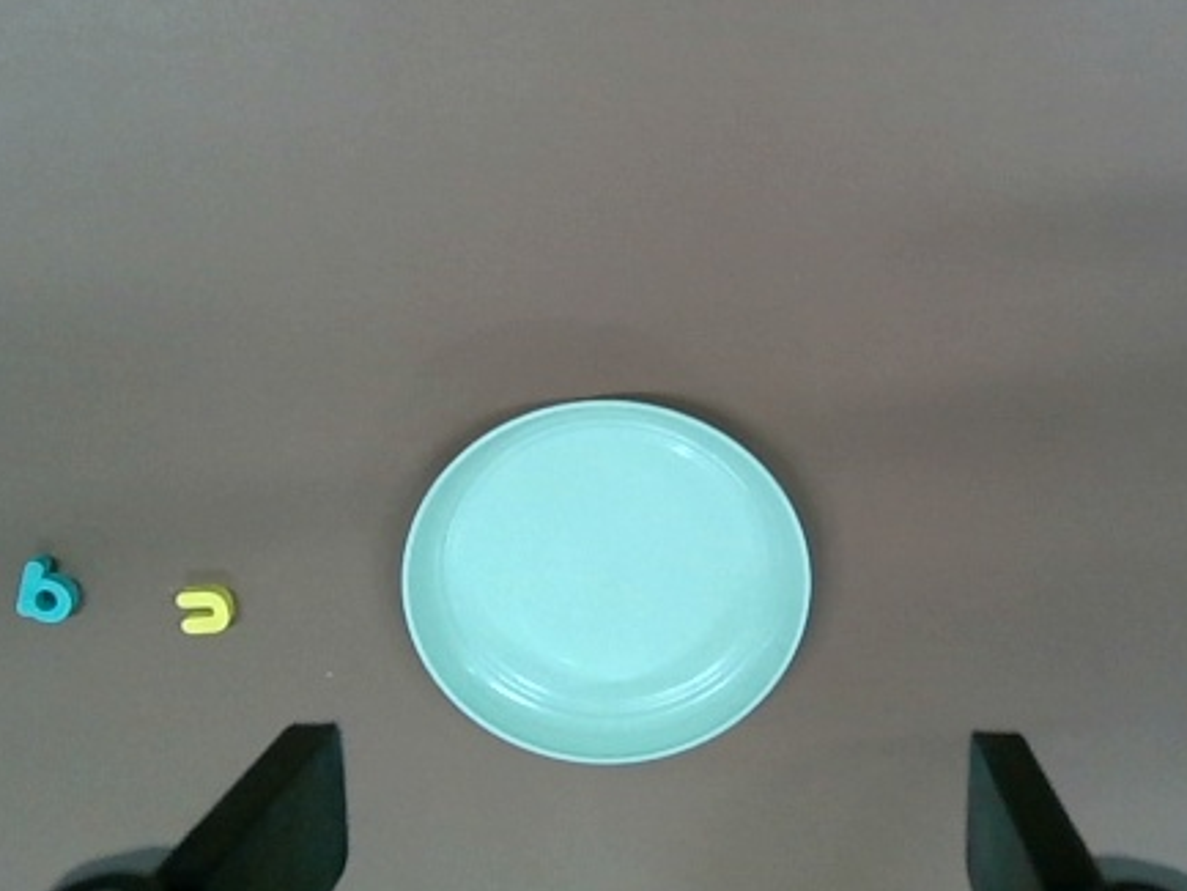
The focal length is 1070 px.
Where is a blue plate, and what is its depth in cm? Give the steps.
Position in the image: (604, 577)
Opposite edges: (404, 581), (810, 581)
Apparent span = 810 - 404 = 406 px
Real span ~ 19.7 cm
Distance = focal length * real span / apparent span = 1070 * 19.7 / 406 = 51.9 cm
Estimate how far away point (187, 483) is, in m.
0.514
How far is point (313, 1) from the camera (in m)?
0.454
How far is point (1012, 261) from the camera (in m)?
0.506
